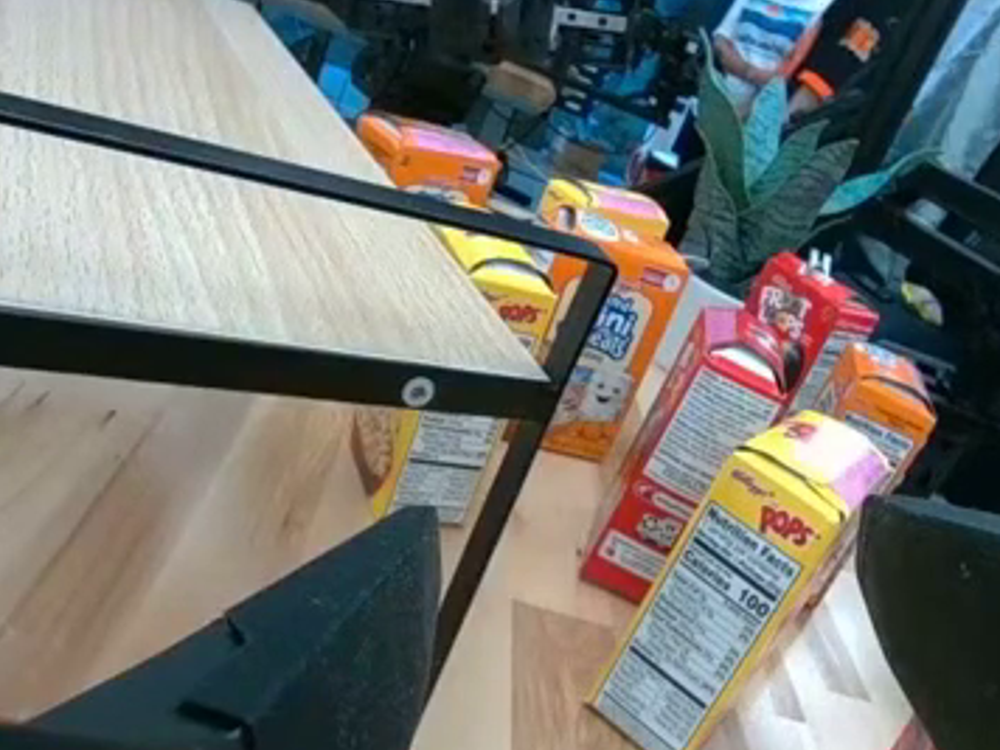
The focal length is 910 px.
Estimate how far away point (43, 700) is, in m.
0.260
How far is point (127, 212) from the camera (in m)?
0.197
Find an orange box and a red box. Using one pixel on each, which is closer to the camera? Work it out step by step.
Orange box: at (650, 265), depth ≈ 45.2 cm
Red box: at (717, 405), depth ≈ 37.2 cm
Compare the depths: 37.2 < 45.2
Answer: red box
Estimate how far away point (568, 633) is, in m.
0.385
